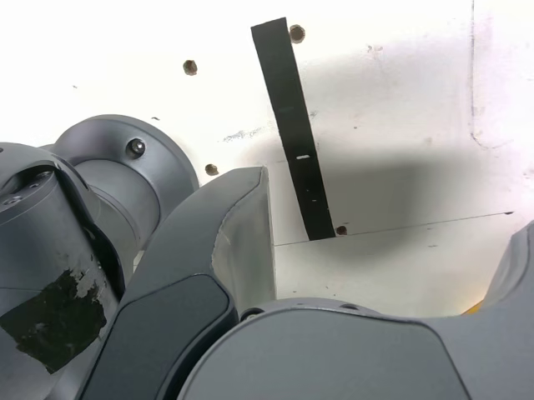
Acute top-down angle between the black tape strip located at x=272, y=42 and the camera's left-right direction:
74 deg
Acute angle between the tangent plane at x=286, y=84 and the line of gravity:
90 deg
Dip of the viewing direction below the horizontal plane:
58 deg
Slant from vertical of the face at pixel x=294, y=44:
90 deg
